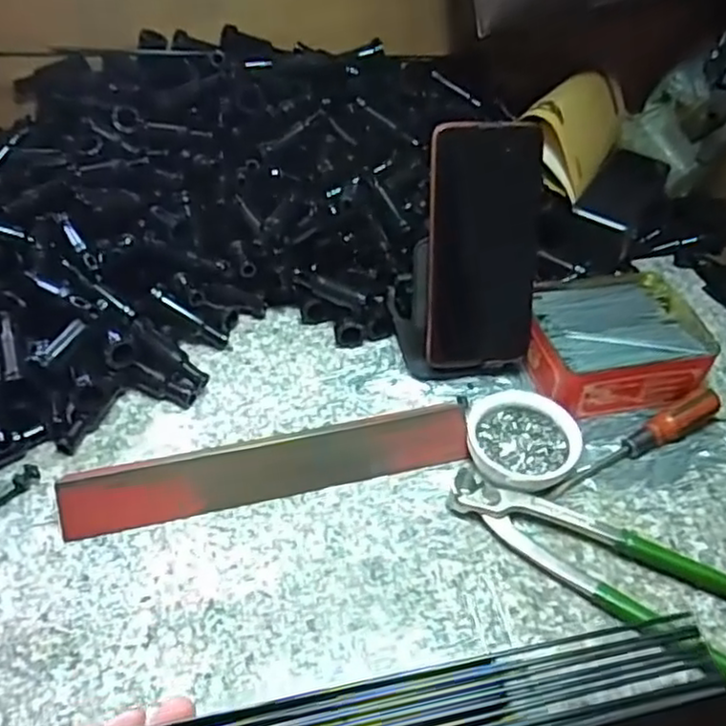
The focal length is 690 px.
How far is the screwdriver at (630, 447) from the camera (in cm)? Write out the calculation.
Edge pixels: (544, 494), (719, 397)
Real size across the view ≈ 13.4 cm
Apparent size = √((719 - 544)² + (494 - 397)²) = 200 px
Depth = focal length · real size / apparent size = 690 · 13.4 / 200 = 46.2 cm
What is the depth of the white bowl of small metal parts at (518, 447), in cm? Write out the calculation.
Edge pixels: (466, 442), (583, 443)
Real size across the view ≈ 7.8 cm
Apparent size = √((583 - 466)² + (443 - 442)²) = 117 px
Depth = focal length · real size / apparent size = 690 · 7.8 / 117 = 46.0 cm
